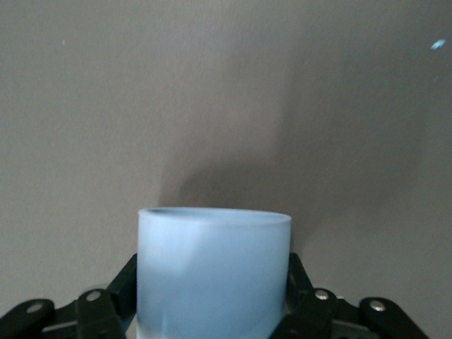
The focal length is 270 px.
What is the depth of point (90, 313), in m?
0.10
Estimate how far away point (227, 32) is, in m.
0.18
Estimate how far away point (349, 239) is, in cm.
18.0
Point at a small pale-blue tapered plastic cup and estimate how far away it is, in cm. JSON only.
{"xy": [212, 268], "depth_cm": 10.8}
